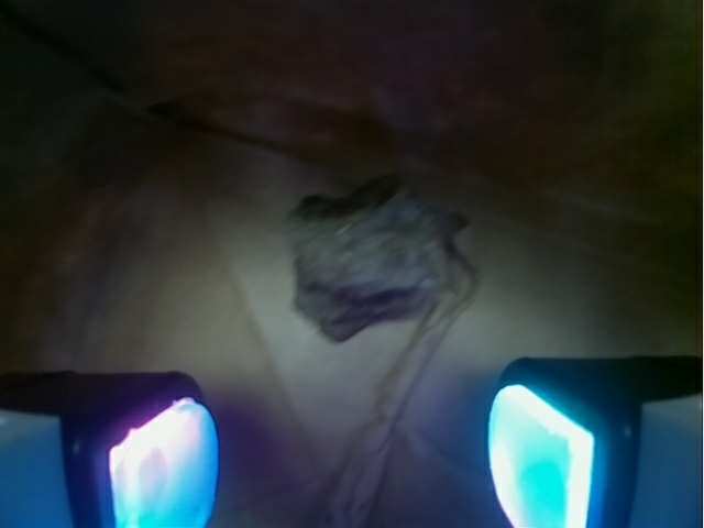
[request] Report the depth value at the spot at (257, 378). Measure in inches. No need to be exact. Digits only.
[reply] 4
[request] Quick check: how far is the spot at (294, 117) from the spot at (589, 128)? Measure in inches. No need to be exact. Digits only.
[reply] 3
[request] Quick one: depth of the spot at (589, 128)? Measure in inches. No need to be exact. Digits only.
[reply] 3
